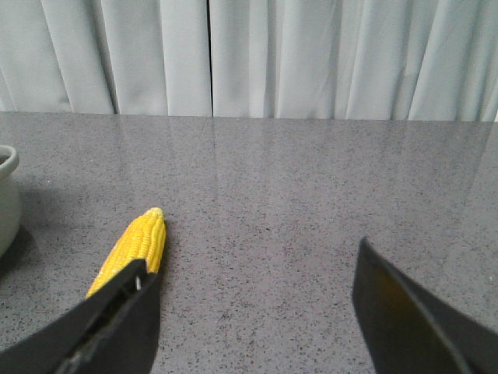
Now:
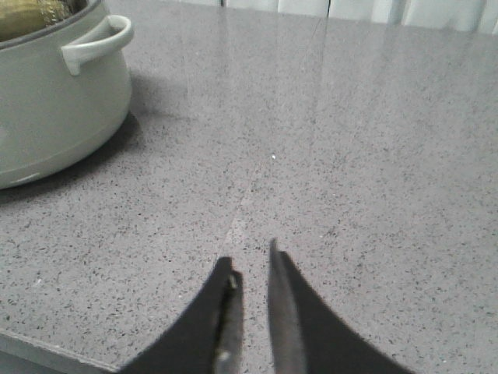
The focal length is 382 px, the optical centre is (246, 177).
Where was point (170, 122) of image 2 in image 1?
[65, 232]
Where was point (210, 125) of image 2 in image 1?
[106, 230]
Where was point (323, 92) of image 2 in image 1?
[212, 184]
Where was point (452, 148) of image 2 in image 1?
[321, 220]
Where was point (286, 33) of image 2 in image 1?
[177, 134]
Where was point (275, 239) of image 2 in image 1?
[172, 333]
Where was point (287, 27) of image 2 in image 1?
[177, 128]
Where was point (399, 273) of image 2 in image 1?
[285, 343]
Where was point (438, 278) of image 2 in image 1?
[318, 340]
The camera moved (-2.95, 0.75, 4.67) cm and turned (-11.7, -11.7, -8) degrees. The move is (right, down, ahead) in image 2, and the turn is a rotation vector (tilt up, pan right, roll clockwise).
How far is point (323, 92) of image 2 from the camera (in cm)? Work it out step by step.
In image 1: (212, 184)
Lens distortion: small
Without the rotation = (212, 184) rotated by (11.7, 11.7, 8) degrees = (295, 106)
Parallax in x = 295 - 323 = -28 px
Pixels from centre = 295 - 246 = 49 px
Depth = (focal length * move right - pixels from centre * move ahead) / parallax = (382 * (-2.95) - 49 * 4.67) / (-28) = (-1126.9 - 228.83) / (-28) = -1355.73 / (-28) = 48.4 cm
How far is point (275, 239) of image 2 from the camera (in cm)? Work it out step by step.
In image 1: (172, 333)
Lens distortion: small
Without the rotation = (172, 333) rotated by (11.7, 11.7, 8) degrees = (239, 240)
Parallax in x = 239 - 275 = -36 px
Pixels from centre = 239 - 246 = -7 px
Depth = (focal length * move right - pixels from centre * move ahead) / parallax = (382 * (-2.95) - (-7) * 4.67) / (-36) = (-1126.9 - (-32.69)) / (-36) = -1094.21 / (-36) = 30.4 cm
